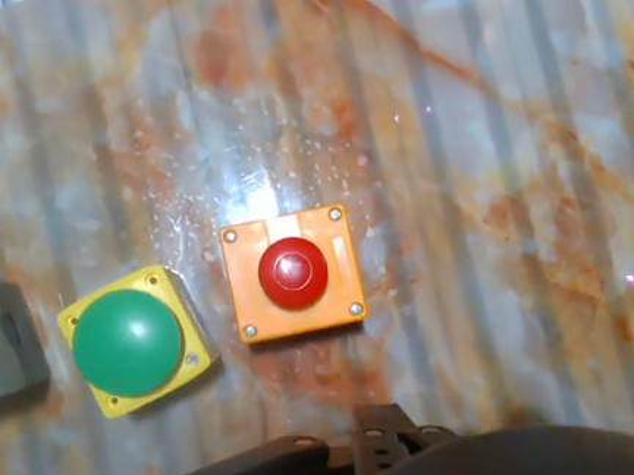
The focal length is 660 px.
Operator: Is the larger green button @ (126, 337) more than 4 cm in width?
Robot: Yes.
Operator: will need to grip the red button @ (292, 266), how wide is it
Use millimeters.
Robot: About 39 mm.
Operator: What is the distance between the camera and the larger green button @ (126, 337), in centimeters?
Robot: About 36.9 cm.
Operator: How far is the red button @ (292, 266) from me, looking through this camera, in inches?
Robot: About 14.8 in.
